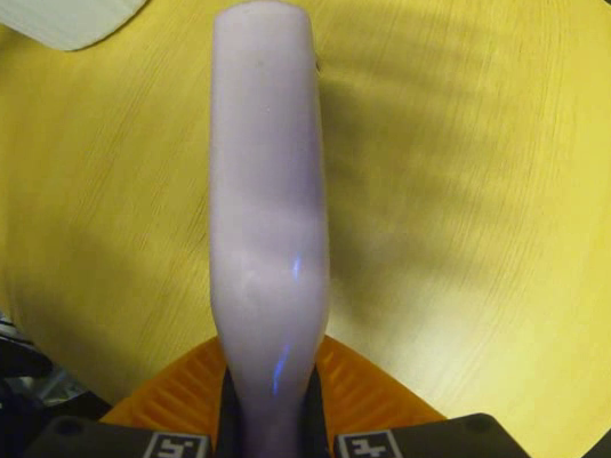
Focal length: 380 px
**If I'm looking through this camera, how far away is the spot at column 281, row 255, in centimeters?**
9.0 cm

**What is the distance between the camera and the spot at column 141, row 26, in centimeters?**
22.6 cm

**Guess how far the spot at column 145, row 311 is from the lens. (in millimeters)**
231 mm

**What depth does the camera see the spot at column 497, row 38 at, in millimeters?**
190 mm

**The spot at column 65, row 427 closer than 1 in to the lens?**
no

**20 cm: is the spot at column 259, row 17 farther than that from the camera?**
no

